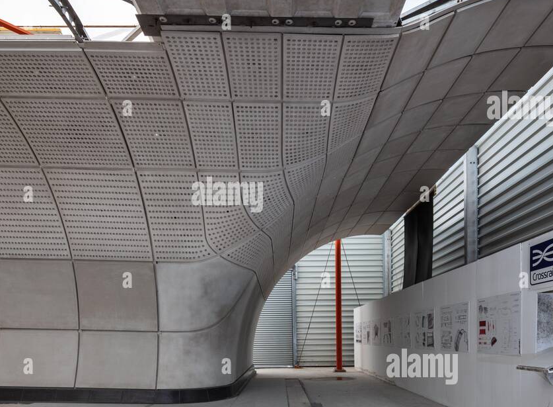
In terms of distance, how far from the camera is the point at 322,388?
1486cm

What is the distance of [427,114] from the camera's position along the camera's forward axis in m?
10.3

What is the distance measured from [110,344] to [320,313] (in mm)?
16618

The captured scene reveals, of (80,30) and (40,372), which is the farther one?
(40,372)

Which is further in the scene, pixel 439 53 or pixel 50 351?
pixel 50 351

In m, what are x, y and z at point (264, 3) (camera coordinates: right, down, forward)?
(-0.15, -2.31, 6.83)

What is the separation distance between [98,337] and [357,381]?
30.5 ft

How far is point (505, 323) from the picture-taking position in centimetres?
818

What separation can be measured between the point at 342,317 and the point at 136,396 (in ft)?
56.1

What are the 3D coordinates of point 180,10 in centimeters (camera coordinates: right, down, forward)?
(-115, -229, 693)

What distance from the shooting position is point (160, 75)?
315 inches

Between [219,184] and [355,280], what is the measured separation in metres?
17.8

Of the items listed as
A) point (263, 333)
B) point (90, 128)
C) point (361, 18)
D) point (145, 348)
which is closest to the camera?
point (361, 18)

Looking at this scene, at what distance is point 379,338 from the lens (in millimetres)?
18584

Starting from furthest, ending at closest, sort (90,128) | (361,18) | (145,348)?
(145,348)
(90,128)
(361,18)

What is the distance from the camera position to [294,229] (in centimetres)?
1345

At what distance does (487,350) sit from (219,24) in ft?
19.8

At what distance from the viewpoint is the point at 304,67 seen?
7846 millimetres

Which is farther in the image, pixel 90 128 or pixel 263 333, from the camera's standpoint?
pixel 263 333

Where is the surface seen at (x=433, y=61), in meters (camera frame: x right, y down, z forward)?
(2.17, -1.97, 8.40)

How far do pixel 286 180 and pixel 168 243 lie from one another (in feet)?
7.84

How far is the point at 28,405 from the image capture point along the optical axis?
32.0 feet

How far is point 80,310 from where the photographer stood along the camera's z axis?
10411 millimetres
